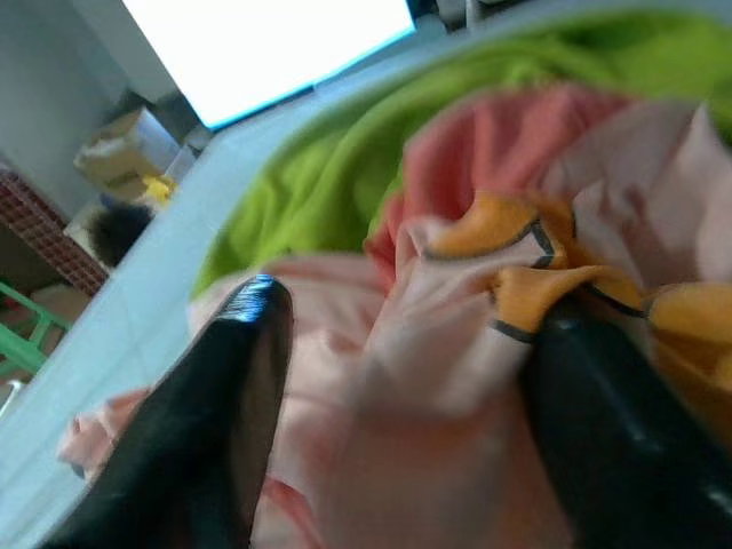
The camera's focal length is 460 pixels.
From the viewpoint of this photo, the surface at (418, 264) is 0.10 m away.
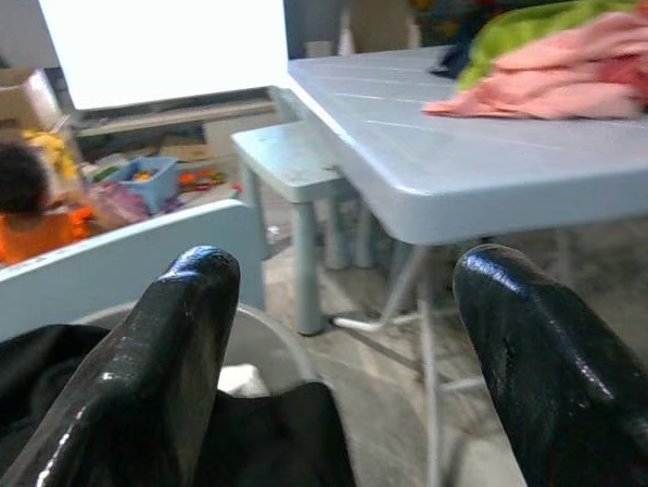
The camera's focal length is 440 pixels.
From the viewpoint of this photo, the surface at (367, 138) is 0.43 m away.
